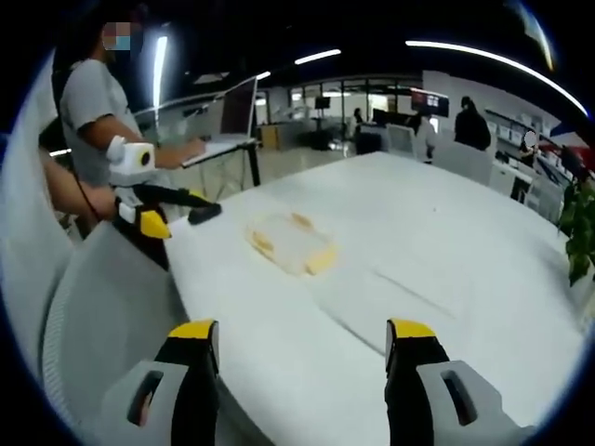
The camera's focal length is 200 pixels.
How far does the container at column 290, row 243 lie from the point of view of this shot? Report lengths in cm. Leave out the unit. 37.5
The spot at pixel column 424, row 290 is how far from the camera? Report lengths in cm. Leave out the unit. 25.3
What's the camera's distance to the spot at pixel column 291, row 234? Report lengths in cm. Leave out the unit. 40.0
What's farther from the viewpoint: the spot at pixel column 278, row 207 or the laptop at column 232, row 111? laptop at column 232, row 111
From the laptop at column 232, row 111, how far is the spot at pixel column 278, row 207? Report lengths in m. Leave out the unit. 0.522
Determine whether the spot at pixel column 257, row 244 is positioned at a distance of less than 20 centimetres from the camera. No
